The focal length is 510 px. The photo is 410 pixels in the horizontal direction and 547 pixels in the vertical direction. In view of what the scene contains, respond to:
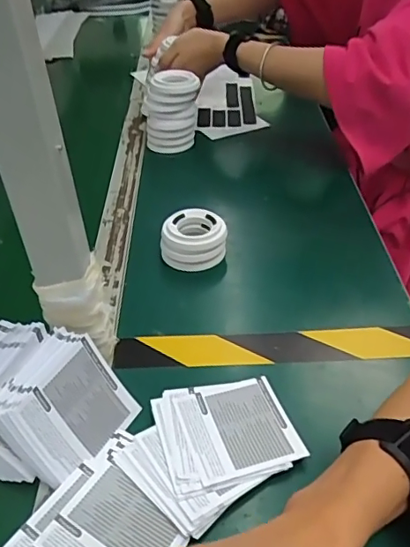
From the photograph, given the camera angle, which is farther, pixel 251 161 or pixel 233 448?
pixel 251 161

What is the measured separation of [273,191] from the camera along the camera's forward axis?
83.0 centimetres

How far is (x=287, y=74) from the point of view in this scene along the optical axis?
2.306 ft

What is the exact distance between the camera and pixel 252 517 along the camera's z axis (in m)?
0.362

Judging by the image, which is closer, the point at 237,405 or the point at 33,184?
the point at 33,184

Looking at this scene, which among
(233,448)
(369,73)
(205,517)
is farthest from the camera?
(369,73)

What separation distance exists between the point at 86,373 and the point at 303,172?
556 millimetres

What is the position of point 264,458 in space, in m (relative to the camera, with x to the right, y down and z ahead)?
(0.045, 0.141, 0.386)

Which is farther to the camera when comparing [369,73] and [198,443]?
[369,73]

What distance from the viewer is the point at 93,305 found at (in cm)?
42.2

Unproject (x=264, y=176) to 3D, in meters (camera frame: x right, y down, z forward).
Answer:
(0.097, -0.156, 0.840)

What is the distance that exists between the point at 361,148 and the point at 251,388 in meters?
0.426

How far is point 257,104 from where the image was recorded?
3.393 feet

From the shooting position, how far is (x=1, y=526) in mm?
688

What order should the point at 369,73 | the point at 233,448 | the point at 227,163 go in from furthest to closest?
the point at 227,163 → the point at 369,73 → the point at 233,448

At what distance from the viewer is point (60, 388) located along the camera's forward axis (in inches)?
15.09

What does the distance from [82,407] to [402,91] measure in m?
0.562

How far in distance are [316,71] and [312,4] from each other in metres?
0.446

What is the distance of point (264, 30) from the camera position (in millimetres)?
1316

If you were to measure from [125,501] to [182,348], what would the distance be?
0.514 feet

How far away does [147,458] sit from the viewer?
0.388 meters

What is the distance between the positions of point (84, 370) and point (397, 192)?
26.28 inches

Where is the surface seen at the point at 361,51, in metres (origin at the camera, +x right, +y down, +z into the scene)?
(0.198, -0.281, 0.669)
